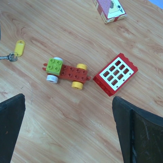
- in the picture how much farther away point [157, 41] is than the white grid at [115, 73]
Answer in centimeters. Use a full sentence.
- Along the optical axis, point [157, 41] is offset behind the white grid at [115, 73] by 7.8 cm.
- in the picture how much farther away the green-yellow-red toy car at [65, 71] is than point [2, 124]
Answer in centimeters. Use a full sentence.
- Along the optical axis, the green-yellow-red toy car at [65, 71] is offset behind point [2, 124] by 25.2 cm.
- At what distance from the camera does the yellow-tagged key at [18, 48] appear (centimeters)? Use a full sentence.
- In camera coordinates, the yellow-tagged key at [18, 48] has a depth of 37.7 cm.
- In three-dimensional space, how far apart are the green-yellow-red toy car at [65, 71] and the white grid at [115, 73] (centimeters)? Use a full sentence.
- Between the green-yellow-red toy car at [65, 71] and the white grid at [115, 73], the distance is 12.3 cm.
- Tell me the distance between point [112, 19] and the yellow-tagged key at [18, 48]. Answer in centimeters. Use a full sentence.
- A straight line from point [112, 19] to the yellow-tagged key at [18, 48] would be 27.5 cm long.
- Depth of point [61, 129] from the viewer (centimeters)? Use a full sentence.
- Point [61, 129] appears at a camera distance of 34.3 cm.
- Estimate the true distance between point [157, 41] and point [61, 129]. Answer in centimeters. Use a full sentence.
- Point [157, 41] and point [61, 129] sit about 37.3 cm from each other.
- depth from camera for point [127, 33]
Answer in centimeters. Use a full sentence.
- From the viewpoint of this photo, point [127, 33] is 43.8 cm away.
